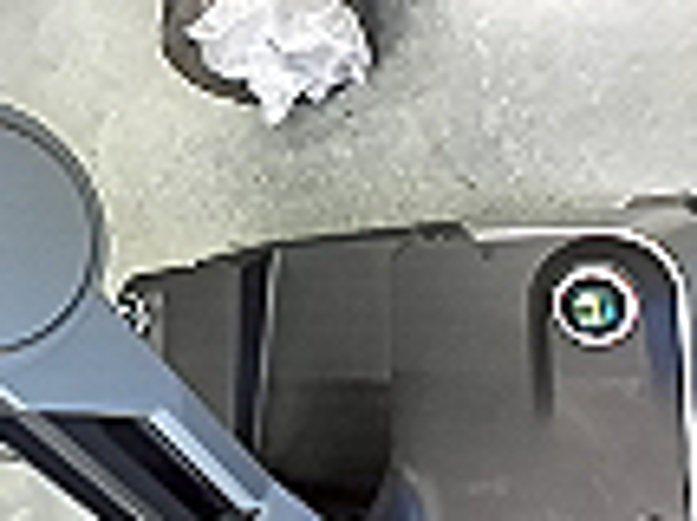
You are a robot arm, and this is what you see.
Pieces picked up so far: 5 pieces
<question>How far would I have to move to get from pixel (433, 465) to the ringed round fitting at (596, 309) in a straight line (cm)?</question>
<answer>approx. 18.1 centimeters</answer>
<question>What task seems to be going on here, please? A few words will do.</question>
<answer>Possibly picking up crumpled material</answer>
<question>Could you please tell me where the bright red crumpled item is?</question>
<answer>It's white, at the top.</answer>
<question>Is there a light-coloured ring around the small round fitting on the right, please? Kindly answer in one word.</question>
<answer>Yes</answer>
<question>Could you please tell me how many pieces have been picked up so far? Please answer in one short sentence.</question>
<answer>So far, 5 pieces have been picked up.</answer>
